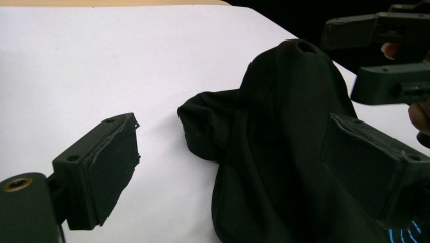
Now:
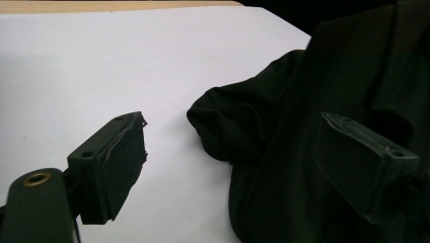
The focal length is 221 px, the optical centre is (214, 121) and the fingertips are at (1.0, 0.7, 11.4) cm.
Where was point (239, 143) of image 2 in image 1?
[226, 144]
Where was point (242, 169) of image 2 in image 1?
[225, 172]
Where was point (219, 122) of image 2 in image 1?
[210, 121]
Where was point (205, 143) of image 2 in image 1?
[191, 144]
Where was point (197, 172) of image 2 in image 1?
[184, 174]
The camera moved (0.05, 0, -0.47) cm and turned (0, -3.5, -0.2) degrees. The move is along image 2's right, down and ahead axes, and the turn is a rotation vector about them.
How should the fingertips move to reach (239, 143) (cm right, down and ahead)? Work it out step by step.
Same point in image 1: (226, 144)
Lens distortion: small
With the camera's turn undone = (226, 144) rotated by (0, 3.5, 0.2) degrees = (240, 144)
Shift in x = 240 - 239 = 1 px, too small to triangulate
Depth ≈ 19.1 cm
Right of the camera = (x - centre x) × depth / focal length = (239 - 214) × 19.1 / 221 = 2.2 cm
Down from the camera = (y - centre y) × depth / focal length = (143 - 121) × 19.1 / 221 = 1.9 cm
From the fingertips = (right, down, depth) - fingertips = (2.2, 1.9, 19.1) - (1.0, 0.7, 11.4) = (1.2, 1.2, 7.7) cm
Would the fingertips close on that exact spot? no
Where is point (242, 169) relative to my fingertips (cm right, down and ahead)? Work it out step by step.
Same point in image 1: (225, 172)
Lens distortion: small
With the camera's turn undone = (225, 172) rotated by (0, 3.5, 0.2) degrees = (238, 172)
Shift in x = 238 - 242 = -4 px, too small to triangulate
Depth ≈ 19.8 cm
Right of the camera = (x - centre x) × depth / focal length = (242 - 214) × 19.8 / 221 = 2.5 cm
Down from the camera = (y - centre y) × depth / focal length = (169 - 121) × 19.8 / 221 = 4.3 cm
From the fingertips = (right, down, depth) - fingertips = (2.5, 4.3, 19.8) - (1.0, 0.7, 11.4) = (1.5, 3.6, 8.4) cm
Would the fingertips close on that exact spot? no
